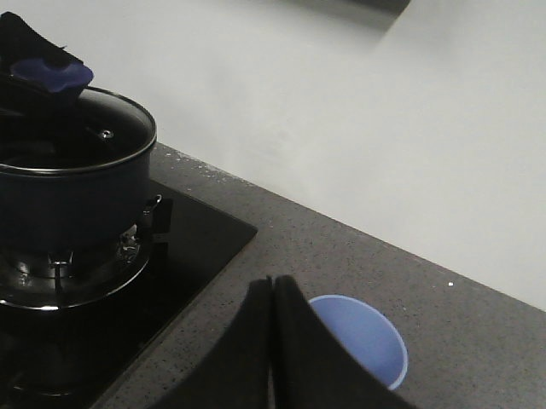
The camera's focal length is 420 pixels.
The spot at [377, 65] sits 48.7 centimeters from the camera.
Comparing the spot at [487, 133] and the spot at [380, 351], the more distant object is the spot at [487, 133].
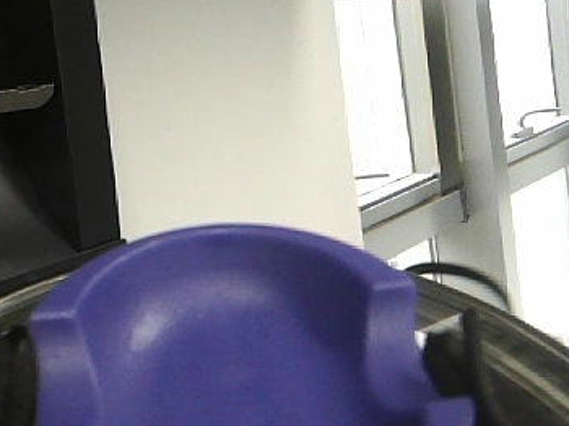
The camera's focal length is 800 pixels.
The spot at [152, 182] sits 61.3 centimeters from the camera.
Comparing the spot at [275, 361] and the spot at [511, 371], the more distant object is the spot at [511, 371].
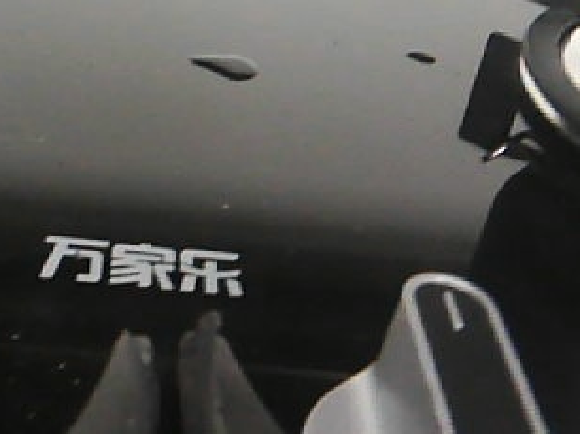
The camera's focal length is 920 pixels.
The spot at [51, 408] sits 17.4 centimeters from the camera.
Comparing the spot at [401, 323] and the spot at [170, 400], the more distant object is the spot at [401, 323].
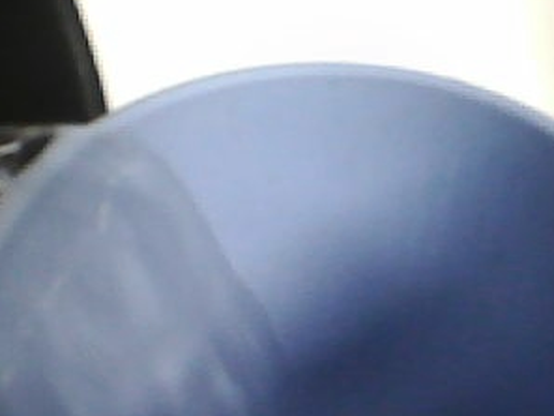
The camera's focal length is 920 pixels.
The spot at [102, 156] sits 10.4 centimeters from the camera.
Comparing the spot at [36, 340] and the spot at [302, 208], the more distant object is the spot at [302, 208].
